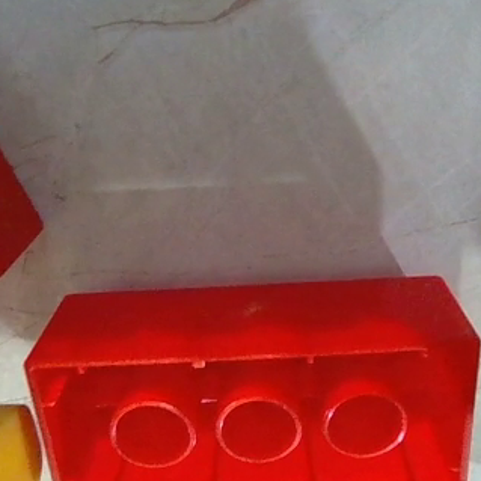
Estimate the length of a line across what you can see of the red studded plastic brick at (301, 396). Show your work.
Physical size ≈ 6.3 cm
Edge pixels: (39, 411), (474, 387)
Apparent size = √((474 - 39)² + (411 - 387)²) = 436 px
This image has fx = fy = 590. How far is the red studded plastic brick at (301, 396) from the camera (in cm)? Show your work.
Depth = focal length × physical size / apparent size = 590 × 6.3 / 436 = 8.5 cm
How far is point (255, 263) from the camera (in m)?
0.103
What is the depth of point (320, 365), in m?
0.086
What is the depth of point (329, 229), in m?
0.101
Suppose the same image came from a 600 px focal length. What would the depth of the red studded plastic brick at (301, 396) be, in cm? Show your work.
Depth = focal length × physical size / apparent size = 600 × 6.3 / 436 = 8.7 cm
